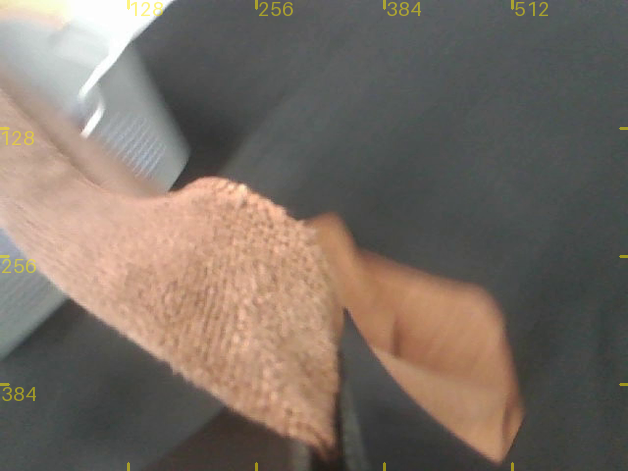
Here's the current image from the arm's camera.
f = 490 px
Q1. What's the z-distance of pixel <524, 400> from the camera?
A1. 0.41m

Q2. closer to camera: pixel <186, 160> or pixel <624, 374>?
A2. Pixel <624, 374>

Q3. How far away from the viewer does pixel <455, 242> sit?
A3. 0.49m

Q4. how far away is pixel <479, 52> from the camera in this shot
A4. 0.62m

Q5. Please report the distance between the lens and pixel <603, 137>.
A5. 0.53m

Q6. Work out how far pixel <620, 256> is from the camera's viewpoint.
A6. 0.46m

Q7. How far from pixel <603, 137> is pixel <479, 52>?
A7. 0.18m

